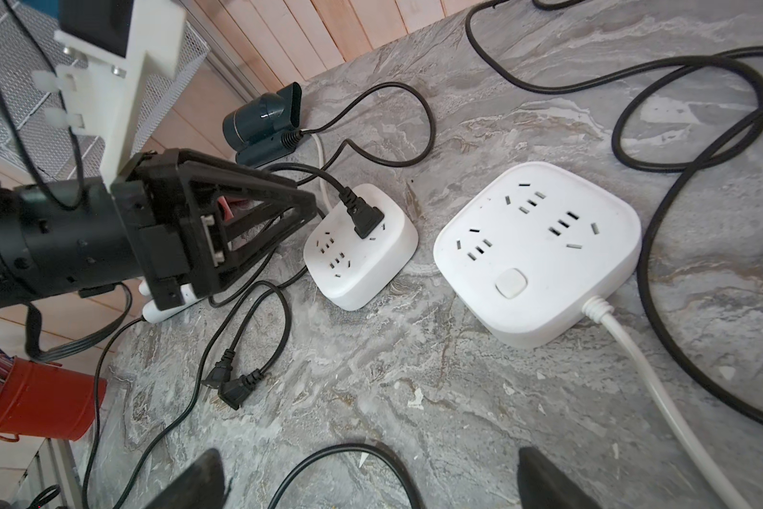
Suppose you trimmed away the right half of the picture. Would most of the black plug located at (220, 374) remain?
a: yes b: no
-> a
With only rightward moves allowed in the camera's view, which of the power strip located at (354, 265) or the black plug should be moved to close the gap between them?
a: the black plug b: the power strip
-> a
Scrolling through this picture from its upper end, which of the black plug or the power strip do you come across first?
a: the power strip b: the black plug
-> a
